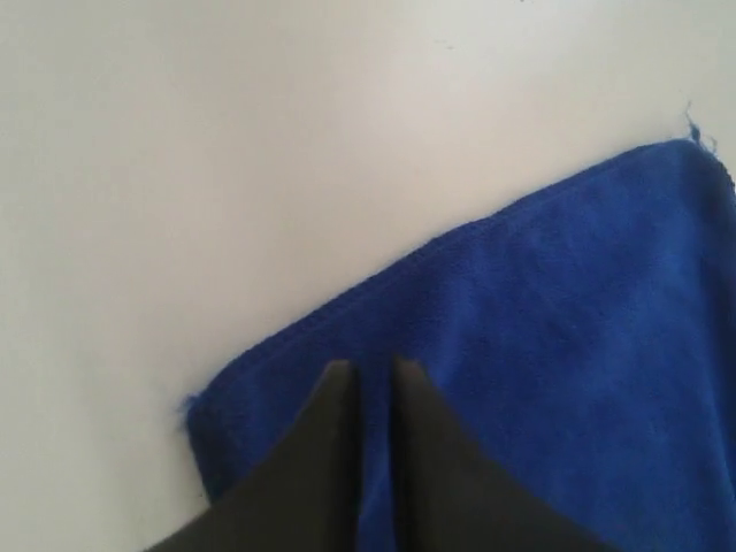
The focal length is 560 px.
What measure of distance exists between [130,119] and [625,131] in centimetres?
24.8

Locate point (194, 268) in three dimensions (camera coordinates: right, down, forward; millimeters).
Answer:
(-62, 7, 205)

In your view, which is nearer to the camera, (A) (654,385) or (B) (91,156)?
(B) (91,156)

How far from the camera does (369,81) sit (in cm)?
26.1

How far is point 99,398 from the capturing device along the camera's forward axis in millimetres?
183

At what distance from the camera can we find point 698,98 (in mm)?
340

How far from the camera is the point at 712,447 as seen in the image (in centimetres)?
25.0

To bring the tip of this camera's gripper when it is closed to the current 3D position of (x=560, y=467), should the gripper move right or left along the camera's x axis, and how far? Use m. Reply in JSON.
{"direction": "right", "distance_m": 0.073}

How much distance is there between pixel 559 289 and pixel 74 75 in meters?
0.21

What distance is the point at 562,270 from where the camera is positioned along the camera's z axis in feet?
0.83

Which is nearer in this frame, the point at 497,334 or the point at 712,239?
the point at 497,334

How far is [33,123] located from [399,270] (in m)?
0.14

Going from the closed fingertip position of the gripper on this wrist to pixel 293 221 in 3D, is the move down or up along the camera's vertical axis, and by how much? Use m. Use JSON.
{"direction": "up", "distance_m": 0.043}

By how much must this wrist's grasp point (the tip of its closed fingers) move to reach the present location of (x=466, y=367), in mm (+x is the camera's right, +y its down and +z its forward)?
(37, 13, 99)

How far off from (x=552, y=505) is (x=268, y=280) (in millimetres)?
157

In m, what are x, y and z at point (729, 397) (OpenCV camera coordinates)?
(0.167, 0.068, 0.263)

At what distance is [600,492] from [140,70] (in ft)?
0.80

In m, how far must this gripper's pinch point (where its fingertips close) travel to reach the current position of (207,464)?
0.09

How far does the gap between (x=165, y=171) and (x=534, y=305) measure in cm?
15.8

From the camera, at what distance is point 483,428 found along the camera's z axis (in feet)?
0.29

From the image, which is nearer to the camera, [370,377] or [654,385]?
[370,377]

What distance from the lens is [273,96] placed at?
240 mm

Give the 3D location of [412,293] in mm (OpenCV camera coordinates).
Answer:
(18, 17, 218)

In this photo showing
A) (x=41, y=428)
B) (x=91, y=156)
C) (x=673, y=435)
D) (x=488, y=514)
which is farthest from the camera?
(x=673, y=435)

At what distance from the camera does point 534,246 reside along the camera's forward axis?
0.25 meters

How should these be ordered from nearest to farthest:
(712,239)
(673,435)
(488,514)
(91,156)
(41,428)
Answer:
(488,514), (41,428), (91,156), (673,435), (712,239)

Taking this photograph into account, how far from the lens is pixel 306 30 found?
0.847ft
